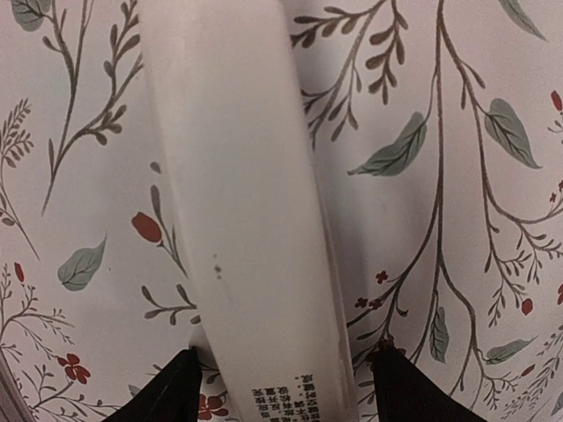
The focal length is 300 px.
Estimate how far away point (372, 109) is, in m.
0.08
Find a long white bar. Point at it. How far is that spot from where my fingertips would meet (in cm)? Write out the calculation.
Where the fingertips would meet: at (286, 364), depth ≈ 9.3 cm
Long white bar: at (237, 202), depth ≈ 5.4 cm
Ahead = object depth − fingertip depth = 5.4 − 9.3 = -3.9 cm
Right of the fingertips ≈ -0.9 cm
Down from the fingertips ≈ -5.4 cm
Distance = √(ahead² + right² + down²) = √((-3.9)² + (-0.9)² + (-5.4)²) = 6.7 cm
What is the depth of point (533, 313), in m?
0.09
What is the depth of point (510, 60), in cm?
7.1
